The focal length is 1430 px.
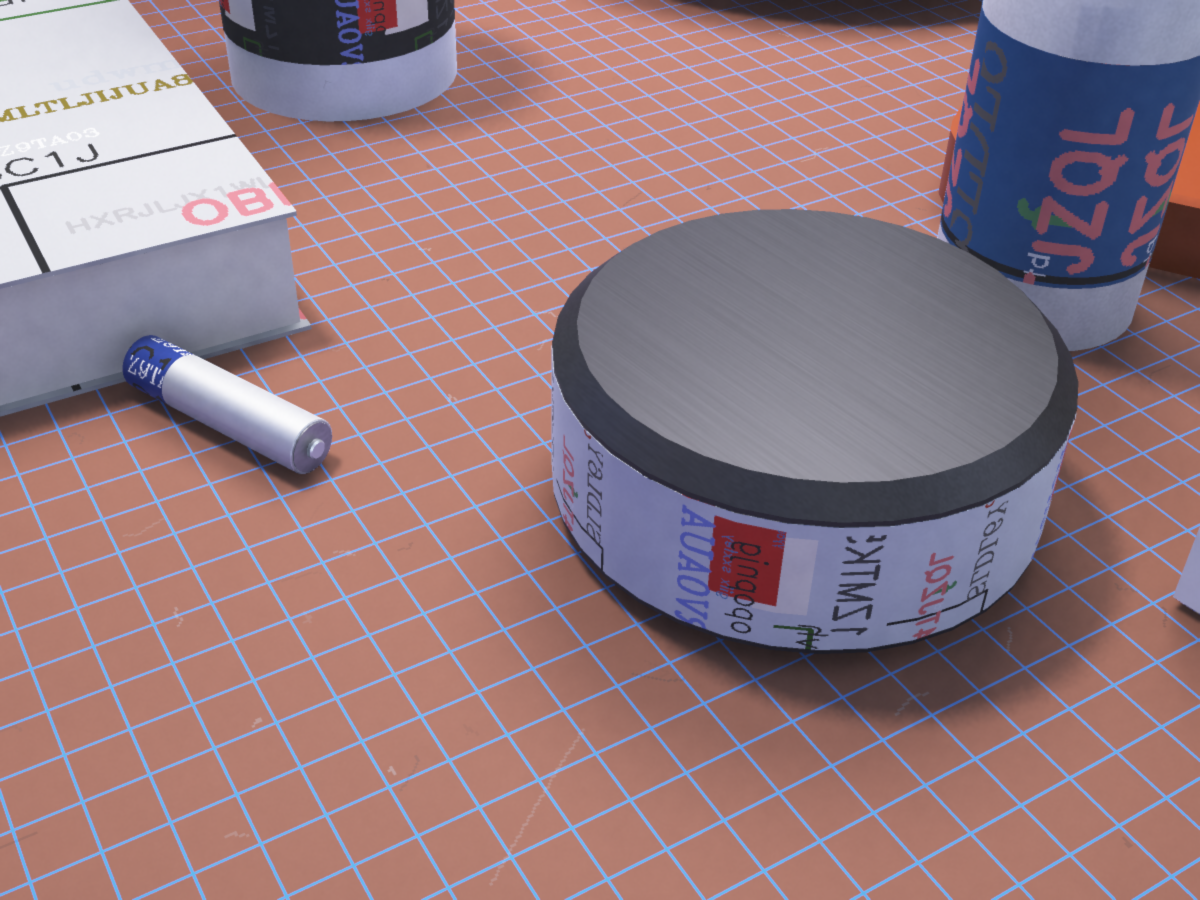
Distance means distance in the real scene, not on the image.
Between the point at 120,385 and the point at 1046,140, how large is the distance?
18.0cm

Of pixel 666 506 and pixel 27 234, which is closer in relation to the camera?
pixel 666 506

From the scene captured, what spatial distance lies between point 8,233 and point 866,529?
16.7 cm

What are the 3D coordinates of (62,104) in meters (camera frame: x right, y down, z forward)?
(-0.115, -0.074, 0.306)

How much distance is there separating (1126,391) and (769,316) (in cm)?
8.8

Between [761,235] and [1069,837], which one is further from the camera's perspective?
[761,235]

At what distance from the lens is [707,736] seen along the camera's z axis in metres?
0.211

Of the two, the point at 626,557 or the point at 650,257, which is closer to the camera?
the point at 626,557

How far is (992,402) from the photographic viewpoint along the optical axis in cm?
21.7

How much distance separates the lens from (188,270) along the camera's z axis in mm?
271

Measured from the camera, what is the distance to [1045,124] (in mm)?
262

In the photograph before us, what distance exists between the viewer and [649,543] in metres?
0.217

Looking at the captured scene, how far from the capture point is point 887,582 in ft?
0.689

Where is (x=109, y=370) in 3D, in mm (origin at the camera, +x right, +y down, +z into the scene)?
(-94, -15, 275)

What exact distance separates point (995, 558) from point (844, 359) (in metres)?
0.038

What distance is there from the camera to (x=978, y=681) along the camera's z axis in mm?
220

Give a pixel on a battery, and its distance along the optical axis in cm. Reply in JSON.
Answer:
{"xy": [228, 404], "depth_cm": 25.5}

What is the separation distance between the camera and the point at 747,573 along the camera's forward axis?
211 mm
